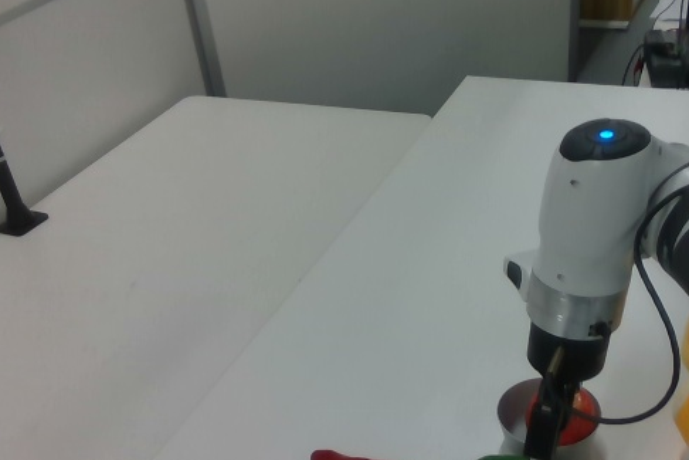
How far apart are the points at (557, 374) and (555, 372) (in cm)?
0.3
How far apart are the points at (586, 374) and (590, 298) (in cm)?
9.1
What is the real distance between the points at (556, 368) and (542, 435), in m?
0.06
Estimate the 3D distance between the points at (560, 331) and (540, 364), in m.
0.05
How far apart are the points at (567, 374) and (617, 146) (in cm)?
21.9
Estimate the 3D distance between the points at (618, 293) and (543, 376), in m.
0.11
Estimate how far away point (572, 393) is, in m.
0.82
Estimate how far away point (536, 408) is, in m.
0.79
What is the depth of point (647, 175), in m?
0.69
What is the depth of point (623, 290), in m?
0.74
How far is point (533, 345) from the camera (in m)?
0.80
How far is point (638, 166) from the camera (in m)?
0.67
